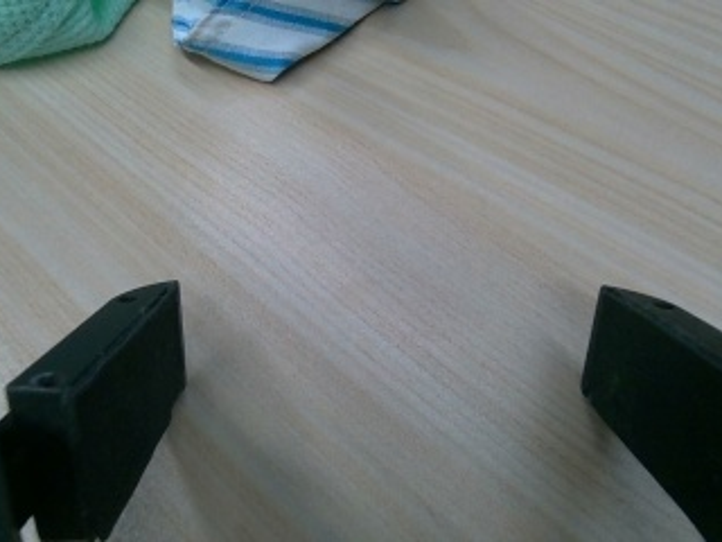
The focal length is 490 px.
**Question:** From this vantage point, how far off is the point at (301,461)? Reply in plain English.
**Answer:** The distance from the camera to the point at (301,461) is 9.4 centimeters.

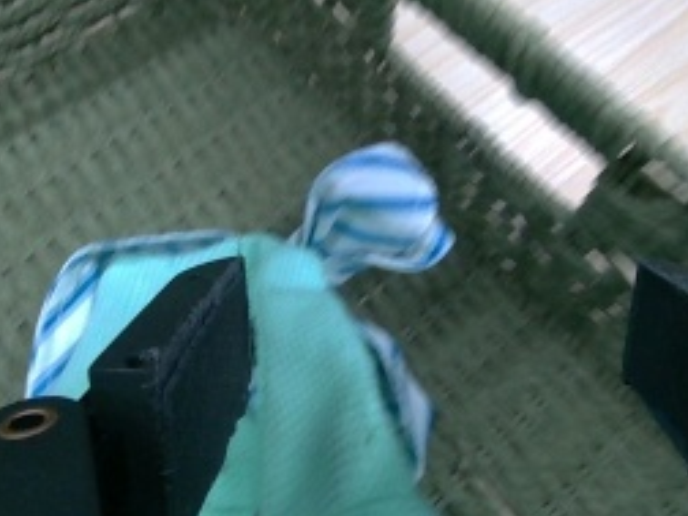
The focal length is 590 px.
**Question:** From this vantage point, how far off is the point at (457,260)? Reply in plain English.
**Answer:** The distance from the camera to the point at (457,260) is 23.7 centimeters.

